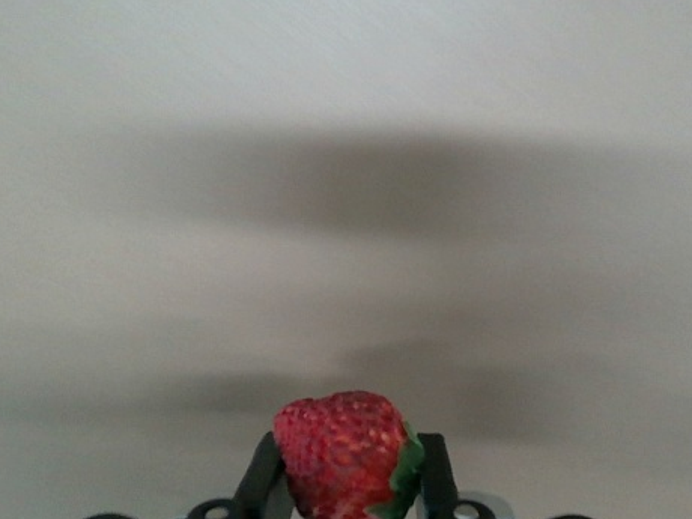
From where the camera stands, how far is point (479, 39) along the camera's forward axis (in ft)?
0.56

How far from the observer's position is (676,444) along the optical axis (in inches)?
8.19

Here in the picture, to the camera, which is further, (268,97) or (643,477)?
(643,477)

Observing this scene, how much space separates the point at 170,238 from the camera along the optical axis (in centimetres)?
19.3

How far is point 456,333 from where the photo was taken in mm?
198

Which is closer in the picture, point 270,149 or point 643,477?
point 270,149

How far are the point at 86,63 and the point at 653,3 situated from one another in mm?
170

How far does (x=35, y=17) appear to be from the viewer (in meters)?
0.17

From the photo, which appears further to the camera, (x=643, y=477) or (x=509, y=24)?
(x=643, y=477)

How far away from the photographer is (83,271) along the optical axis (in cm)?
19.7

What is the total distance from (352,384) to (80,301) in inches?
3.76

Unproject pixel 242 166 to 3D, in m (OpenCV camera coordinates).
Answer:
(-0.032, -0.029, 0.185)

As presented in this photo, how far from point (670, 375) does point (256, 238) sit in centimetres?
15.2

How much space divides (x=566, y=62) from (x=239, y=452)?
0.17 m

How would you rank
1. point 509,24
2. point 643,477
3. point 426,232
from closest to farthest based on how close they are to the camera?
point 509,24
point 426,232
point 643,477

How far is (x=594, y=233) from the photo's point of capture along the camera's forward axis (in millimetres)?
186

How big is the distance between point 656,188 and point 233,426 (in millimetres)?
166

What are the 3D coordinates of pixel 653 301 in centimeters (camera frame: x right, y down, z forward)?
(10.5, 1.4, 19.2)

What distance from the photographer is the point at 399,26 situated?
0.17 metres

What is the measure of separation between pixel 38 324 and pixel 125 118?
77 millimetres

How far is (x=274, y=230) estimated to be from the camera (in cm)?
19.0

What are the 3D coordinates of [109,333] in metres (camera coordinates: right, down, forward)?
(-0.080, 0.025, 0.204)

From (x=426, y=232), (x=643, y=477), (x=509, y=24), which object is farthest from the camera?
(x=643, y=477)
